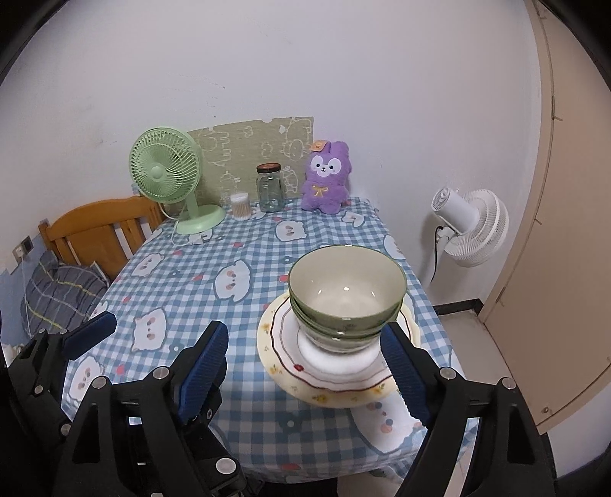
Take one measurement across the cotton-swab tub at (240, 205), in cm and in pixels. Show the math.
True size ≈ 8.3 cm
Edge pixels: (238, 192), (243, 220)
Size in the image = sqrt((243 - 238)^2 + (220 - 192)^2) = 28 px
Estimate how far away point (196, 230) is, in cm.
62.8
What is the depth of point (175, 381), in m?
0.069
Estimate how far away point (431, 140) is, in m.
0.651
